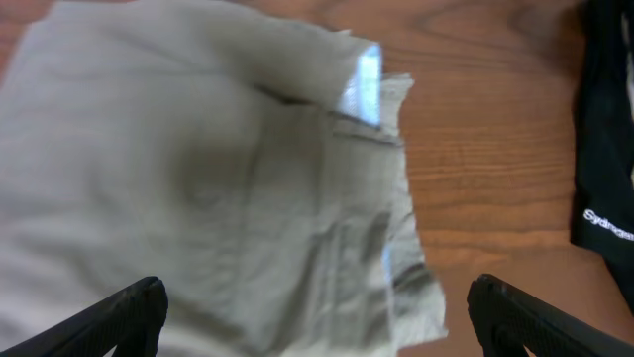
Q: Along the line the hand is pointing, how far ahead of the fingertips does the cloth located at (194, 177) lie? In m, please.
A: 0.150 m
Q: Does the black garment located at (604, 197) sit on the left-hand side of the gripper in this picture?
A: No
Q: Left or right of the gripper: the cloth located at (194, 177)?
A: Left
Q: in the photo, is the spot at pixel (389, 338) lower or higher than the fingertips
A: Lower
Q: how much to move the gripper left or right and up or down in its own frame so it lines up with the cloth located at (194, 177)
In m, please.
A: Left: 0.095 m and down: 0.034 m
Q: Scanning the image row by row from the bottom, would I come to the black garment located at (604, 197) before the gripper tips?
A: No
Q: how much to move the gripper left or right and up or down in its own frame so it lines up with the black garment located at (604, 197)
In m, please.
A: Right: 0.286 m and down: 0.085 m
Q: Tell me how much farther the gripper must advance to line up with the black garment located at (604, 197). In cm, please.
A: 20.8 cm
